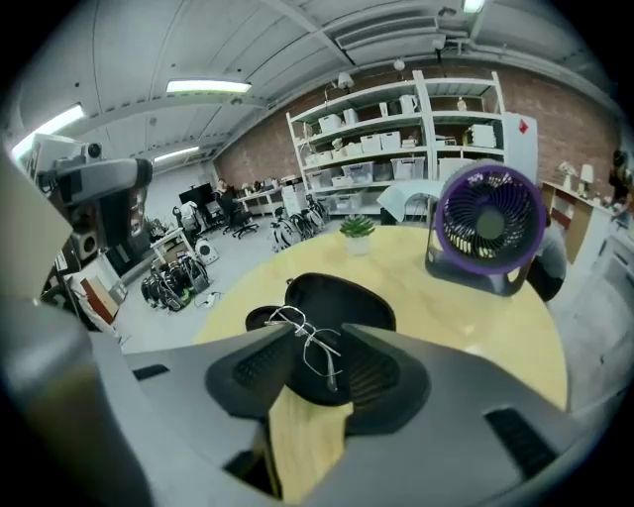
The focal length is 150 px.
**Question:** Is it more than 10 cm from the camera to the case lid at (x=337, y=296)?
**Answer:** Yep.

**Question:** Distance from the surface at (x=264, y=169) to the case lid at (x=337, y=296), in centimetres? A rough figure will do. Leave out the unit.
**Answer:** 434

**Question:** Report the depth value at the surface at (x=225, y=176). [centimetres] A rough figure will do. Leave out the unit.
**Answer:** 466

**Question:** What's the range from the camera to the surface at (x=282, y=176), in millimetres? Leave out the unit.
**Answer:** 3469

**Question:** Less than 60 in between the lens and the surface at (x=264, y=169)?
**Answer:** Nope.

